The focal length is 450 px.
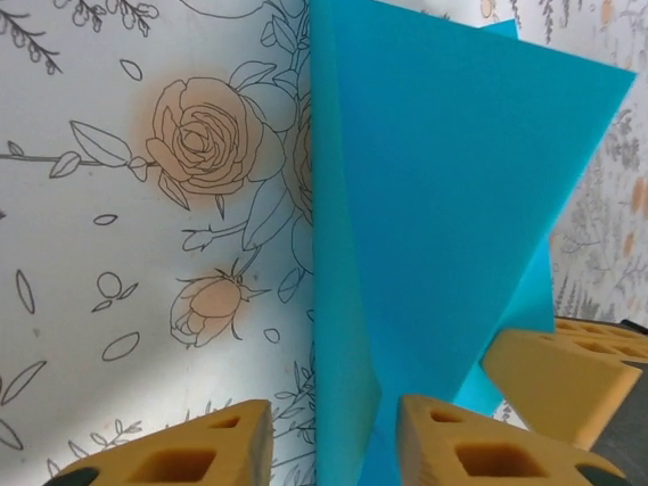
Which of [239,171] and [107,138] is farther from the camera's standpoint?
[239,171]

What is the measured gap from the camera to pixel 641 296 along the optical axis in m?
0.41

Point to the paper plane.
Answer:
(421, 206)

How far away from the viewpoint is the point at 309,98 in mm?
118

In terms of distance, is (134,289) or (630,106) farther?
(630,106)

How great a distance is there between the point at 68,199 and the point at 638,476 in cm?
16.5

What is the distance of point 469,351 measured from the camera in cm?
11.4

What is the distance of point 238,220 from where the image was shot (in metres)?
0.11

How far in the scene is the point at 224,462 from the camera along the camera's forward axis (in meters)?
0.07

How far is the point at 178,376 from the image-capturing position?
105mm

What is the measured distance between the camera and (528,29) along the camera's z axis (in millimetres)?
191

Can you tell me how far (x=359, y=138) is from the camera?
0.11m

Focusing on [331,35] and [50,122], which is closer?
[50,122]

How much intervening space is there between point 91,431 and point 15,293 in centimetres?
3.4

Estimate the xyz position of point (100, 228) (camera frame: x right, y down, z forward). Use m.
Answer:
(-0.044, -0.003, 0.089)

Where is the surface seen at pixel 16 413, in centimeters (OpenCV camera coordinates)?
(-5.8, 3.2, 8.4)

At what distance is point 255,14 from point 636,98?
306 mm

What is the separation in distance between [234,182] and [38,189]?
0.04 meters
